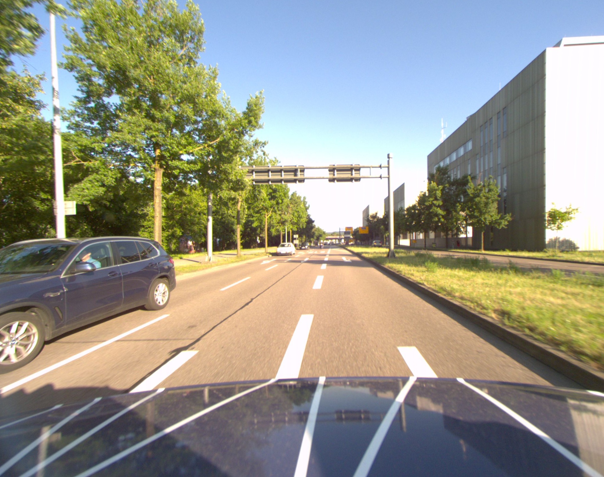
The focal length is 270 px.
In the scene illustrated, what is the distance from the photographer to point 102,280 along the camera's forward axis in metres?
5.17

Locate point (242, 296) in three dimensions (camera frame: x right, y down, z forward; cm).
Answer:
(-178, 180, 842)

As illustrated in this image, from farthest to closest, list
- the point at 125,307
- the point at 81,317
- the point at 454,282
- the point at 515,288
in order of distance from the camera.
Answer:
the point at 454,282, the point at 515,288, the point at 125,307, the point at 81,317

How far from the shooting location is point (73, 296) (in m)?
4.56

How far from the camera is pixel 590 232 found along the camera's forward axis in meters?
28.1

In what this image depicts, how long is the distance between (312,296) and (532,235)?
1443 inches

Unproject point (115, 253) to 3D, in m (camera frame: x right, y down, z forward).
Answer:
(-3.81, 0.31, 5.85)

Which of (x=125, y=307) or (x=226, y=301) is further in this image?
(x=226, y=301)

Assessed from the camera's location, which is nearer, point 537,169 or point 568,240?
point 568,240

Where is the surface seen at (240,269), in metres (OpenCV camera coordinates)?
(-3.66, 1.90, 16.65)

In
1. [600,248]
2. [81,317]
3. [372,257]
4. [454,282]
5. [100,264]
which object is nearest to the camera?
[81,317]

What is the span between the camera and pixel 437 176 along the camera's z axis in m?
39.1

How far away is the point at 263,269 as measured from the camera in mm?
15921

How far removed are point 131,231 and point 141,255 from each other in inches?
773

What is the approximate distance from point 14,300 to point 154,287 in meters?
2.70

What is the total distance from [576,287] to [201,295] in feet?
36.5

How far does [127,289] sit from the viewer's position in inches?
223

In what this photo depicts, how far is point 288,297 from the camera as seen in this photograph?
7.94 m

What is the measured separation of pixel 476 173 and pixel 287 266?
141ft

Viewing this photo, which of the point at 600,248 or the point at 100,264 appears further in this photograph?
the point at 600,248

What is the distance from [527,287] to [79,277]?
34.0 ft

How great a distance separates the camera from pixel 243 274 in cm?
1402

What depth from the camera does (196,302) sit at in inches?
312
